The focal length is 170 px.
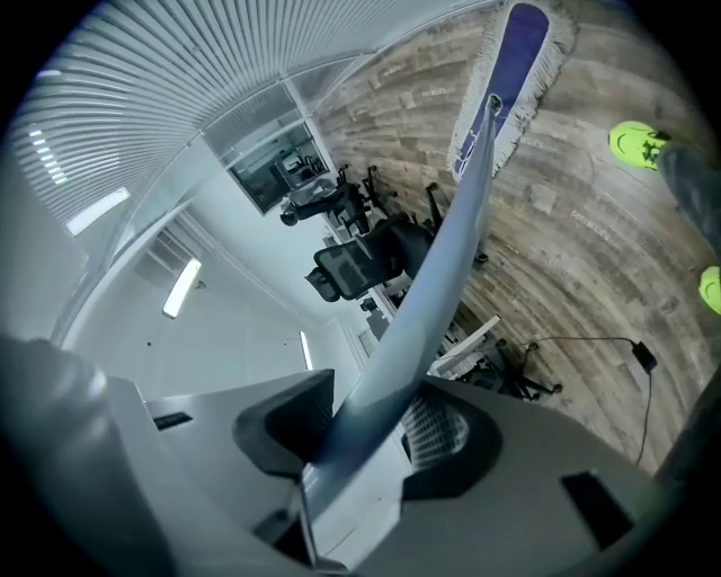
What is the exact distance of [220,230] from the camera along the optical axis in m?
2.885

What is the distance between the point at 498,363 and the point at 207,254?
555.4cm

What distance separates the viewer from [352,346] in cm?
537.9

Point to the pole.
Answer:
(445, 272)

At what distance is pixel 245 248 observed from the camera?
3405 mm

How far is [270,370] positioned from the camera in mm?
3352

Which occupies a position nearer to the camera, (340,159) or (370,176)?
(370,176)

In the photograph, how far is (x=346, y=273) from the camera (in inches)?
53.95

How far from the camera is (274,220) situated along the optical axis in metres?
3.350

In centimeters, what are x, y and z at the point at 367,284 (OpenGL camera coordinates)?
(2.8, 6.5, -146.4)

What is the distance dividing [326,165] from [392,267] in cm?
338.6

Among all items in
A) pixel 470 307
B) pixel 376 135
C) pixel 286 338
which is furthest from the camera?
pixel 286 338

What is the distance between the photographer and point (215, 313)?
279.8 cm

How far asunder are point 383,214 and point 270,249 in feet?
9.440

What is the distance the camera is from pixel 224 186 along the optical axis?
244.4cm

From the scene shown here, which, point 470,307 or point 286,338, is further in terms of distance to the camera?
point 286,338

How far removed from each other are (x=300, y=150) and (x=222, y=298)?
3.668 meters

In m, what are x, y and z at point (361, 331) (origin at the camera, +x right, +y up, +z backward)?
(-0.134, -1.499, -6.278)
